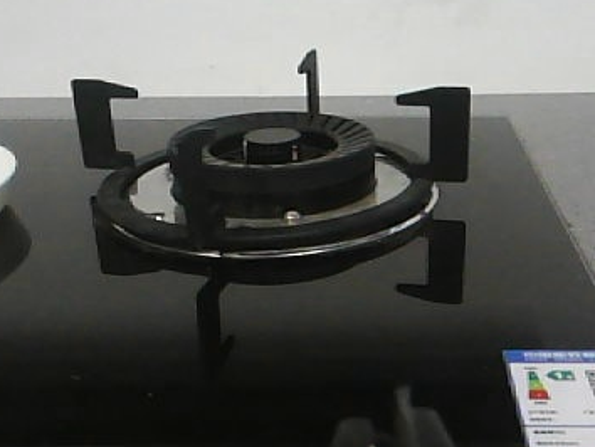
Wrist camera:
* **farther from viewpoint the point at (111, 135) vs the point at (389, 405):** The point at (111, 135).
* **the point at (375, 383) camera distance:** 11.1 inches.
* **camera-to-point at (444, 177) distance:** 17.4 inches.
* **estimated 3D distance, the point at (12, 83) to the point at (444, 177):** 17.3 inches.
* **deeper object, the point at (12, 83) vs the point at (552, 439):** The point at (12, 83).
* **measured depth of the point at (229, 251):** 15.0 inches.
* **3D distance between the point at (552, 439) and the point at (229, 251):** 7.2 inches.
